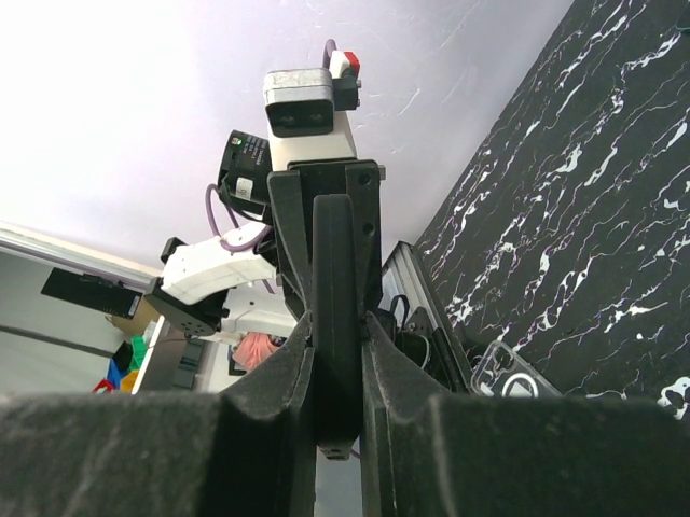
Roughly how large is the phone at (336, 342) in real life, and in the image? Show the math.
True size ≈ 7.5 cm
Edge pixels: (331, 194), (340, 458)
Apparent size = sqrt((340 - 331)^2 + (458 - 194)^2) = 264 px
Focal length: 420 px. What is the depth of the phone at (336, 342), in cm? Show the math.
Distance = focal length * true size / apparent size = 420 * 7.5 / 264 = 11.9 cm
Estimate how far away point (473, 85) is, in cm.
76.4
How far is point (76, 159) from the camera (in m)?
0.787
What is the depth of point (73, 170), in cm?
79.8
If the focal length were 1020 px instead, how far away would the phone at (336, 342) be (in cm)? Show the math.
Distance = focal length * true size / apparent size = 1020 * 7.5 / 264 = 29.0 cm
